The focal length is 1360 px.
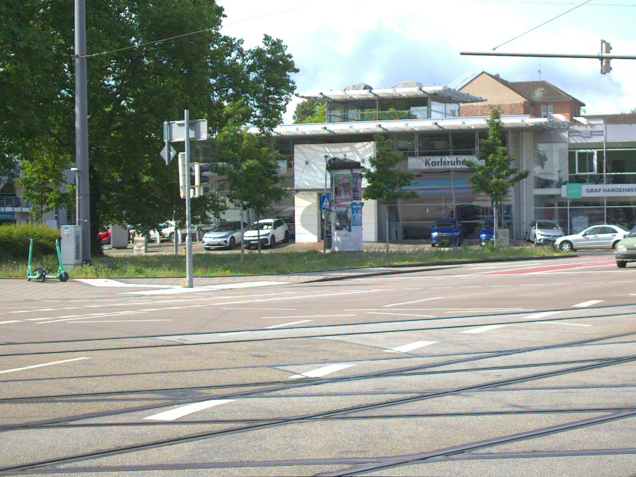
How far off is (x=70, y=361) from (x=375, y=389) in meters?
4.48

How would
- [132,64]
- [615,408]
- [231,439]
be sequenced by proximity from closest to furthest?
[231,439]
[615,408]
[132,64]

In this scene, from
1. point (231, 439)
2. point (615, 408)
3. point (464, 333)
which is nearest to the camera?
point (231, 439)

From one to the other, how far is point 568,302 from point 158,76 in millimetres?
39425

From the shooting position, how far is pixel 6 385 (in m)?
13.3

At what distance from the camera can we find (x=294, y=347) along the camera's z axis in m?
16.8

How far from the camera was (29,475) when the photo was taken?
8.49 m

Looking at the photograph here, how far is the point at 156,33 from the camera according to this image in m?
58.0

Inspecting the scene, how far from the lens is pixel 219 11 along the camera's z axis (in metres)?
64.9

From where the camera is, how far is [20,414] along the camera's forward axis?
1123 cm

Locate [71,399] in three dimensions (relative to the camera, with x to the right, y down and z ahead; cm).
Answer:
(-219, 142, 1216)

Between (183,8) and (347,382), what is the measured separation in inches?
1832

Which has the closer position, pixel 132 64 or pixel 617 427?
pixel 617 427

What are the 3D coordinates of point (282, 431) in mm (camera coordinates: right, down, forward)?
(-266, 1414, 10064)

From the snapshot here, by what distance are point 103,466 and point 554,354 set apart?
779 cm

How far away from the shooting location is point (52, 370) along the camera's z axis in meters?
14.7

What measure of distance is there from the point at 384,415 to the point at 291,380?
2.74 meters

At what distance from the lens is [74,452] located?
363 inches

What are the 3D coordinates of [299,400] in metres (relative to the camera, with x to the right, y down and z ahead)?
(-0.16, 1.38, 11.65)

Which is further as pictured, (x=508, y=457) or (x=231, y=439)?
(x=231, y=439)

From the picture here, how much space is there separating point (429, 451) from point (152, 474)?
6.40ft

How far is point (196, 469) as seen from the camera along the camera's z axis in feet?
27.7

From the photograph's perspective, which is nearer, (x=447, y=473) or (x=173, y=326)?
(x=447, y=473)
